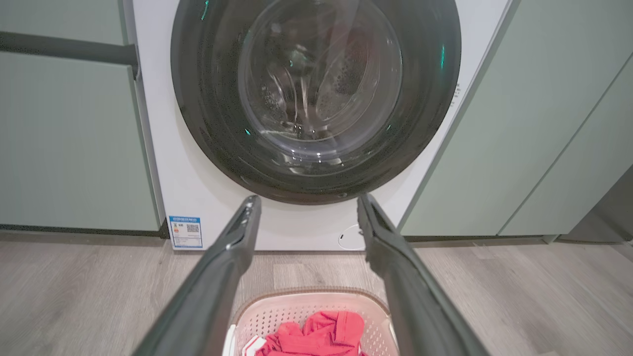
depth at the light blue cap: not in the image
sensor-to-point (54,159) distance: 45.2 cm
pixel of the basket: (306,306)
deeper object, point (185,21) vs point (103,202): point (103,202)
